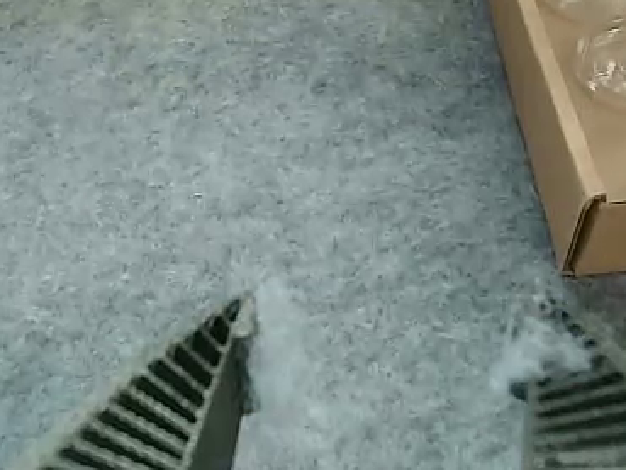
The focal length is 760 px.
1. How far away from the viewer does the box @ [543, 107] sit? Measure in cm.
22.8 cm, roughly.
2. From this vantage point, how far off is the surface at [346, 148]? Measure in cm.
It's 26.7 cm away.
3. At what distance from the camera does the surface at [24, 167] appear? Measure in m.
Its depth is about 0.275 m.
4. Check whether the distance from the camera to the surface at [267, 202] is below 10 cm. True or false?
false
